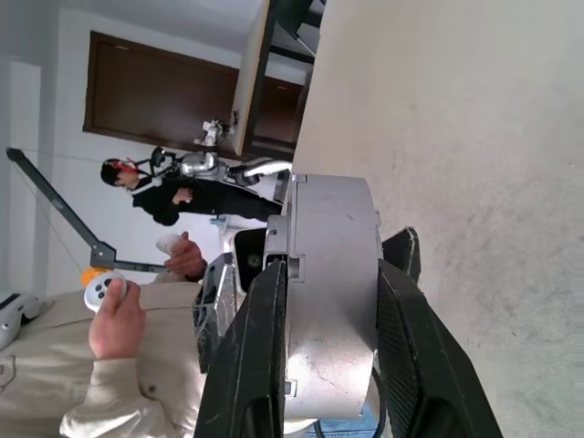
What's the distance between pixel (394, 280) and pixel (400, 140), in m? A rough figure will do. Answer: 0.27
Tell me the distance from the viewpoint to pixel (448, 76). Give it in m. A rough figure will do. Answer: 0.28
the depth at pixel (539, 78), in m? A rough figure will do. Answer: 0.20
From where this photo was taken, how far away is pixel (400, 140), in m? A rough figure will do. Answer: 0.34
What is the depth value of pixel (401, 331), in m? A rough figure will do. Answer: 0.07
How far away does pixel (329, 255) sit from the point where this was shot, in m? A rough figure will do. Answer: 0.10
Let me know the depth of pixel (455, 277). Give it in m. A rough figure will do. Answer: 0.24
